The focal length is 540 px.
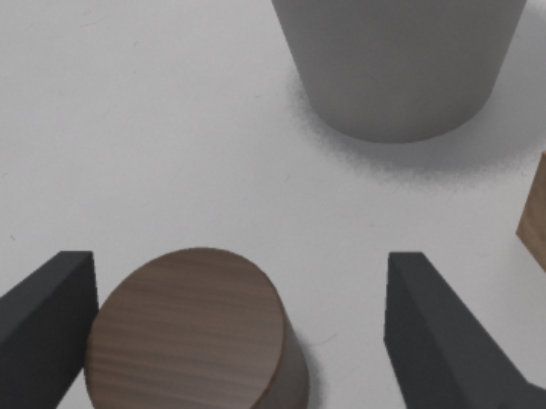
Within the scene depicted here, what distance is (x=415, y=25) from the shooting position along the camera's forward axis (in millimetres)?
118

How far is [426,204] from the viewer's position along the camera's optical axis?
14.4cm

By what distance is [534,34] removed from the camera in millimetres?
173

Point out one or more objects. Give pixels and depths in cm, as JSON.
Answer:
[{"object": "cylinder", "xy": [198, 364], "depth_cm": 9.6}]

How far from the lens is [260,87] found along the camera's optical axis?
7.23 inches

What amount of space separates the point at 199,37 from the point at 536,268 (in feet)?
0.47

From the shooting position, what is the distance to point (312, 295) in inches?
5.32

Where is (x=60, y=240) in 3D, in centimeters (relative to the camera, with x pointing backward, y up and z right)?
(-16.1, -1.1, -6.4)

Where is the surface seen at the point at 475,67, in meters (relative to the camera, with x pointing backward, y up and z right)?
(-0.136, 0.034, 0.051)

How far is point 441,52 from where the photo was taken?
0.13 meters

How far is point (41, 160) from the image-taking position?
183mm

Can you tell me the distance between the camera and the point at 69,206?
0.554 feet
